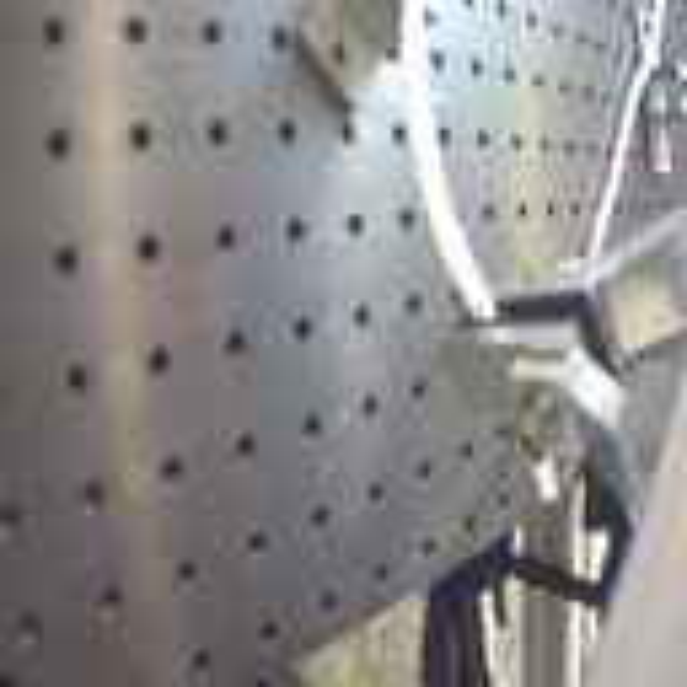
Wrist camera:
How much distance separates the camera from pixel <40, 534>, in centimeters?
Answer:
13.6 centimeters
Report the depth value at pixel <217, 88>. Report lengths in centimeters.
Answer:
16.4 centimeters
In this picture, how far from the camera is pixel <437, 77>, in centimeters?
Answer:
22.0 centimeters
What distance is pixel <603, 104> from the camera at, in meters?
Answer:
0.306 meters
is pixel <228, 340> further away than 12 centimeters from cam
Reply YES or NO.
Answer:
YES
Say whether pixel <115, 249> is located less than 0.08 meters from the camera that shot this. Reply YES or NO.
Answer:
NO
